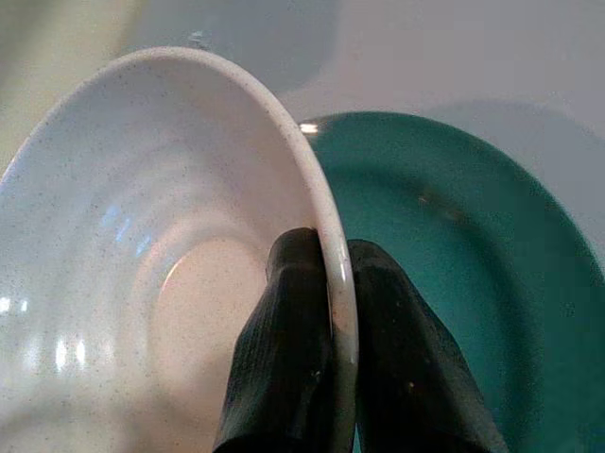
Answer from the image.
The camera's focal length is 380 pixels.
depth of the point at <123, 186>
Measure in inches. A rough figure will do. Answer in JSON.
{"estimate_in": 6}
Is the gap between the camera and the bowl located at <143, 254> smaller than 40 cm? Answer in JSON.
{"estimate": true}
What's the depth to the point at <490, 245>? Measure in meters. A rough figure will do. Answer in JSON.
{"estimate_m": 0.15}
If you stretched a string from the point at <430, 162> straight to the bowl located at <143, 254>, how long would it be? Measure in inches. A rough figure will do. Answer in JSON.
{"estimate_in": 5}
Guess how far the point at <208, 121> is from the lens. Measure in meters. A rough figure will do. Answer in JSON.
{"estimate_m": 0.13}
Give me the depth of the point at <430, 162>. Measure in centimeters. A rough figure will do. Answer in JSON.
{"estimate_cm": 18}
